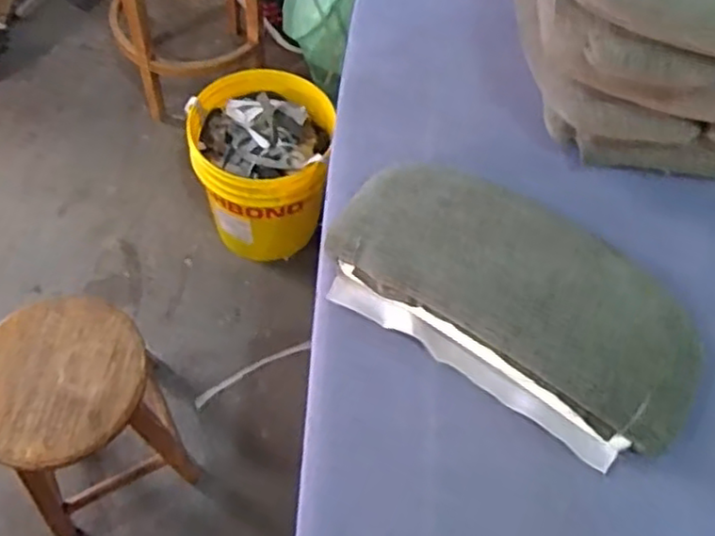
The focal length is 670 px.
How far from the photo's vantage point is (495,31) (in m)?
1.059

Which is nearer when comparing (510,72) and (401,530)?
(401,530)

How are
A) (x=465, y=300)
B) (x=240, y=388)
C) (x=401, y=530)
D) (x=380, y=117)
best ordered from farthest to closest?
(x=240, y=388) → (x=380, y=117) → (x=465, y=300) → (x=401, y=530)

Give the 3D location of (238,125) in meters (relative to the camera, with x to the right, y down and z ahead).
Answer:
(-0.261, -0.317, 1.451)

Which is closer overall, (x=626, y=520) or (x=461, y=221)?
(x=626, y=520)

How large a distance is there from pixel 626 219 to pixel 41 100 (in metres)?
1.713

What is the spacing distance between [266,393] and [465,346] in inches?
33.34

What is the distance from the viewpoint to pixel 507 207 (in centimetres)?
84.0

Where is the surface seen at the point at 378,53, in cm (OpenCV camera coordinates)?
(3.3, -34.1, 103.0)

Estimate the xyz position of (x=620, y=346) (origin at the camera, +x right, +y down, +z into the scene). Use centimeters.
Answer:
(29.3, 8.4, 76.7)

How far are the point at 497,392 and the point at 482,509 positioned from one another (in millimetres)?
124

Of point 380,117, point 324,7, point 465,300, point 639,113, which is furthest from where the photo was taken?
point 324,7

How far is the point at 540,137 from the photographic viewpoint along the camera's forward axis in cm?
98.5

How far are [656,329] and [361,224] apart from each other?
14.22 inches

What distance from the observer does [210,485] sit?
1496 mm

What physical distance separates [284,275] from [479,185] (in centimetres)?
92.0

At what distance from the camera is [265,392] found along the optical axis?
5.087 ft

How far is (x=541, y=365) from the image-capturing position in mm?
763

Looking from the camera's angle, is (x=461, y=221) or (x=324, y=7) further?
(x=324, y=7)

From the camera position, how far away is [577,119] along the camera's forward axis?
2.906 ft

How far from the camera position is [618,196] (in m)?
0.949

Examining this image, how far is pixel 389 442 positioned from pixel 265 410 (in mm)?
831

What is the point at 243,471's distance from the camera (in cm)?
151.8
